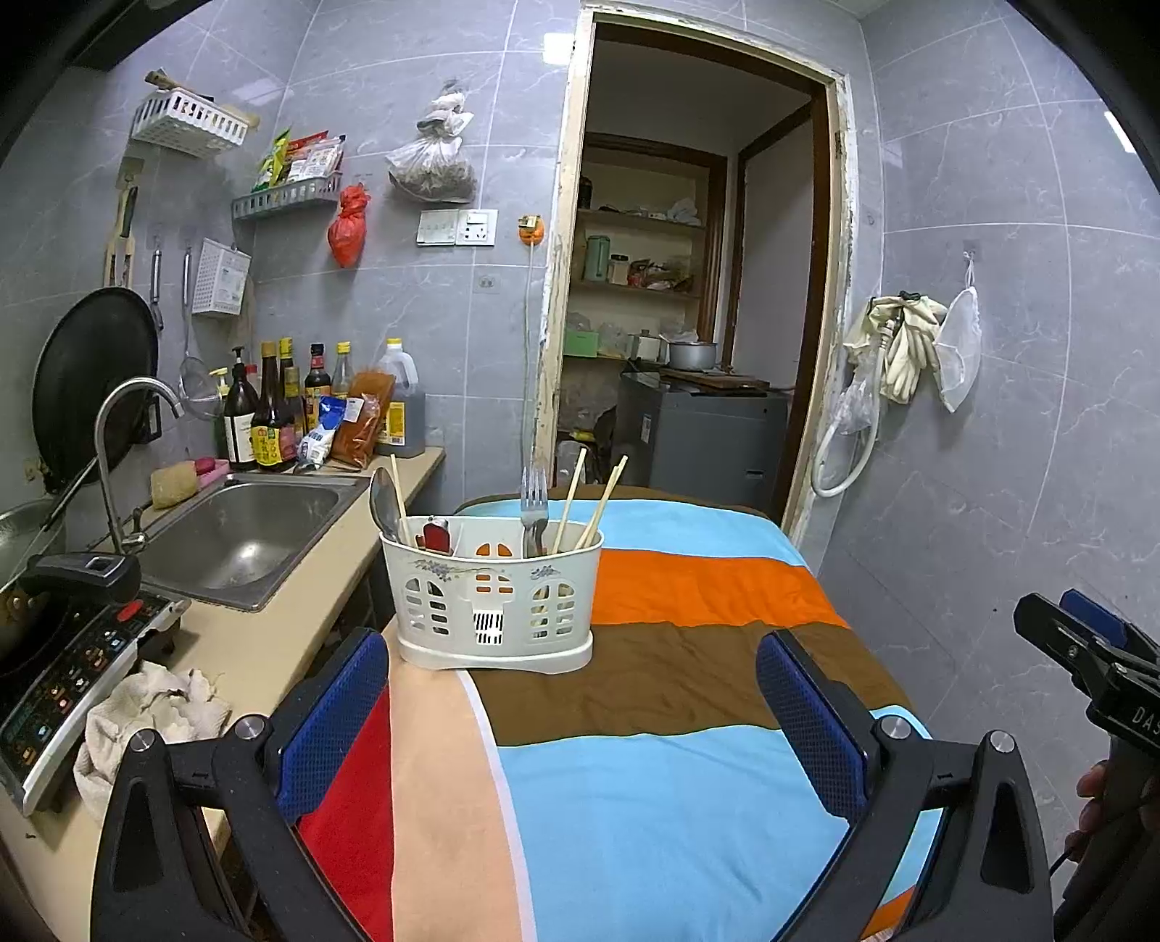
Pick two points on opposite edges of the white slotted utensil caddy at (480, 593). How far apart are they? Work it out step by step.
Real size ≈ 17.3 cm
Edge pixels: (392, 590), (592, 598)
Apparent size = √((592 - 392)² + (598 - 590)²) = 200 px
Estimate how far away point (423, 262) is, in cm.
82.4
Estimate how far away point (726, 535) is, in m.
0.670
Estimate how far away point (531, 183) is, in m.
0.773
